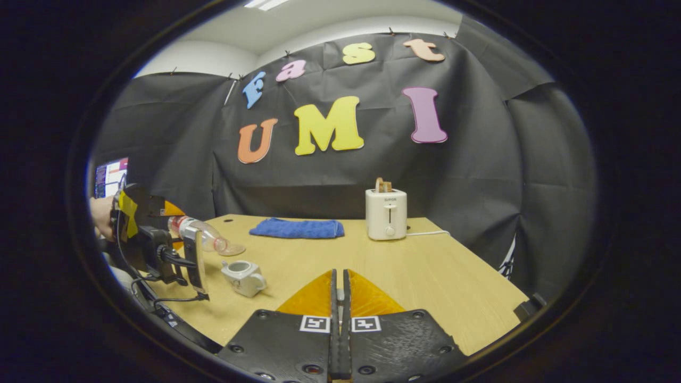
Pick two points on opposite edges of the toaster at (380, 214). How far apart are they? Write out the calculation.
True size ≈ 12.8 cm
Opposite edges: (365, 214), (406, 214)
Size in pixels = 406 − 365 = 41 px
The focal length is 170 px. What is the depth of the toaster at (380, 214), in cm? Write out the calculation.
Depth = focal length × true size ÷ size in pixels = 170 × 12.8 ÷ 41 = 53.1 cm
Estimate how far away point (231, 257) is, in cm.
36.8
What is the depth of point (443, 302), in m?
0.181
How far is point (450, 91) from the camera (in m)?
0.514
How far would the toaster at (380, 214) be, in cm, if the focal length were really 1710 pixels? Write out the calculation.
Depth = focal length × true size ÷ size in pixels = 1710 × 12.8 ÷ 41 = 533.9 cm
